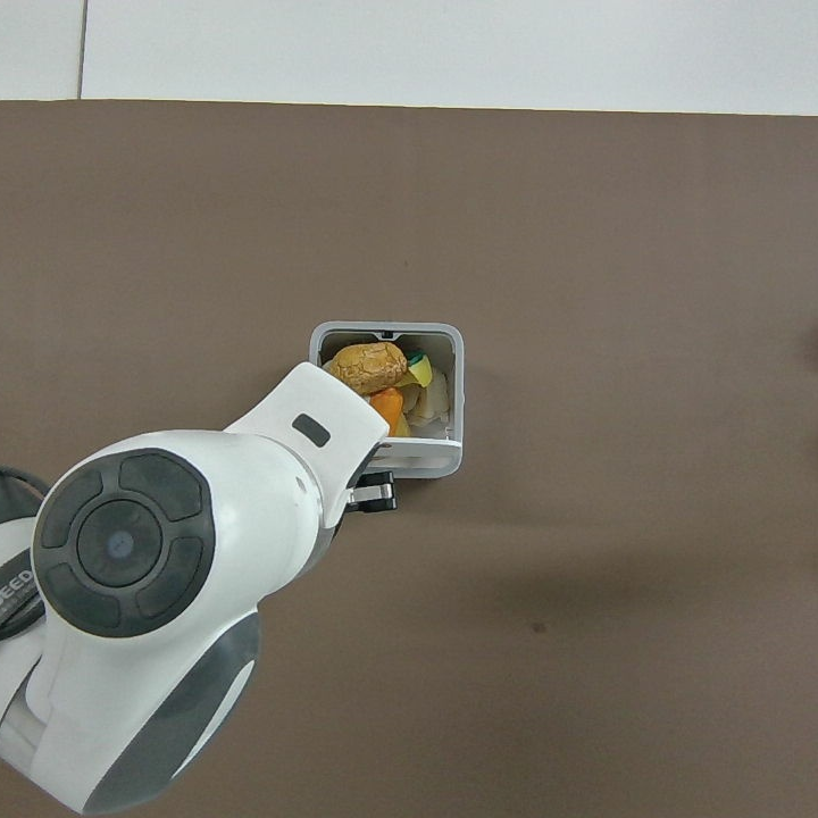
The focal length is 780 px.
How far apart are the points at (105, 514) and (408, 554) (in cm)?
58.9
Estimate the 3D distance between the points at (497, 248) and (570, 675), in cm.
48.7
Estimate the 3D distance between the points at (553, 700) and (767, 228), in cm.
59.5
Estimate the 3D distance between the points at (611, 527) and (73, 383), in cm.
62.5
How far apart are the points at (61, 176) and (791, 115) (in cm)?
87.4
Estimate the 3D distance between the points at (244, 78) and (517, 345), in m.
0.46
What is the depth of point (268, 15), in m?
0.95
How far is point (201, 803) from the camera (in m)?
0.82
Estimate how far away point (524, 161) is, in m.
0.93
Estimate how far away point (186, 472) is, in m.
0.30
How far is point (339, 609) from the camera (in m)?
0.85
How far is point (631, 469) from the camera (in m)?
0.88
